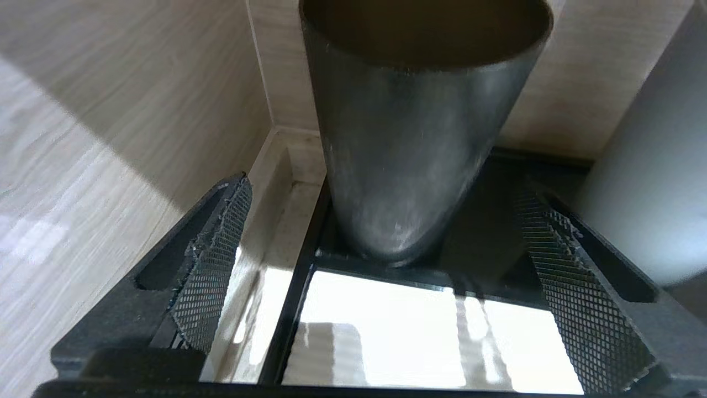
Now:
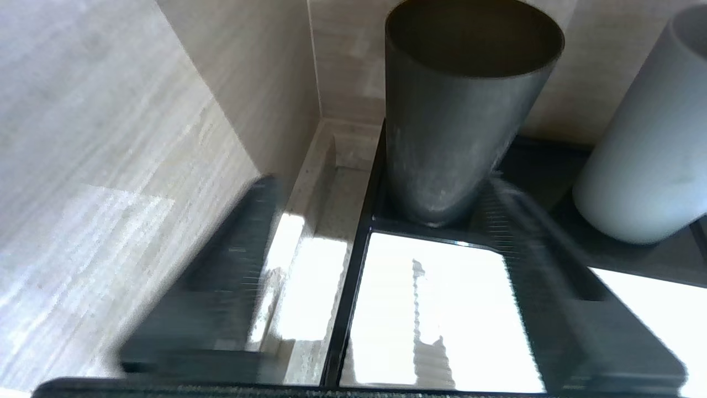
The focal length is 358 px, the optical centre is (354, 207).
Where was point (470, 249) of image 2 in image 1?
[439, 295]
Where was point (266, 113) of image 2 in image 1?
[172, 119]
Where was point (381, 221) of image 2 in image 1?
[327, 256]
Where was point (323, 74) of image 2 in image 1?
[270, 73]
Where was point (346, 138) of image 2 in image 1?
[302, 149]
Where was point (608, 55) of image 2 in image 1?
[609, 50]
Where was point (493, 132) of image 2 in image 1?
[459, 150]
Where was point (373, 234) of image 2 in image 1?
[316, 273]
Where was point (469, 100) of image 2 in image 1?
[417, 103]
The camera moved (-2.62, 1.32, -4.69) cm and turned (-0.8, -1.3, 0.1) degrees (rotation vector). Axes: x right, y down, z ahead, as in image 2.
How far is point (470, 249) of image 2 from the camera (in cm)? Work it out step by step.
Same point in image 1: (439, 295)
Lens distortion: small
With the camera's turn undone = (439, 295) rotated by (0.8, 1.3, -0.1) degrees = (447, 290)
Shift in y = 290 - 249 = 41 px
Pixels from centre = 290 - 207 = 83 px
Depth = (focal length × move down - pixels from centre × move ahead) / shift = (358 × 1.32 - 83 × (-4.69)) / 41 = (472.56 - (-389.27)) / 41 = 861.83 / 41 = 21.0 cm
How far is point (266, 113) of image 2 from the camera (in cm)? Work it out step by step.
Same point in image 1: (172, 119)
Lens distortion: small
With the camera's turn undone = (172, 119) rotated by (0.8, 1.3, -0.1) degrees = (181, 115)
Shift in x = 181 - 266 = -85 px
Pixels from centre = 181 - 354 = -173 px
Depth = (focal length × move right - pixels from centre × move ahead) / shift = (358 × (-2.62) - (-173) × (-4.69)) / (-85) = (-937.96 - 811.37) / (-85) = -1749.33 / (-85) = 20.6 cm
